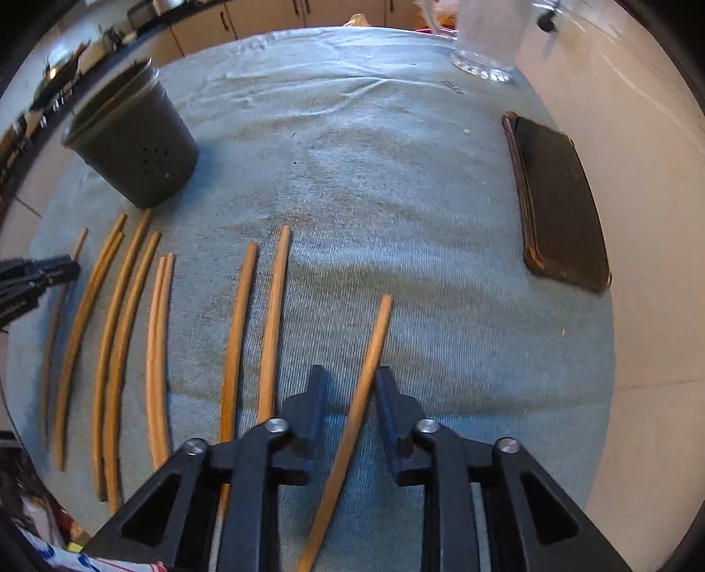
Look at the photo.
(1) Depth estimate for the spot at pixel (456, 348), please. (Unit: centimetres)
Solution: 12.7 centimetres
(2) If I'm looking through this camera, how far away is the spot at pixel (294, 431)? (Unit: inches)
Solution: 3.0 inches
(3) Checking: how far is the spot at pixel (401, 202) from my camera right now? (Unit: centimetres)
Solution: 15.1 centimetres
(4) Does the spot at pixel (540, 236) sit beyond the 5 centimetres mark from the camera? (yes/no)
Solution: yes
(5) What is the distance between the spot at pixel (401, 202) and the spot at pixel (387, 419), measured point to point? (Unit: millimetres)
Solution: 120 millimetres
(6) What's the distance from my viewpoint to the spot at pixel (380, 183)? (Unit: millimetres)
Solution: 155 millimetres
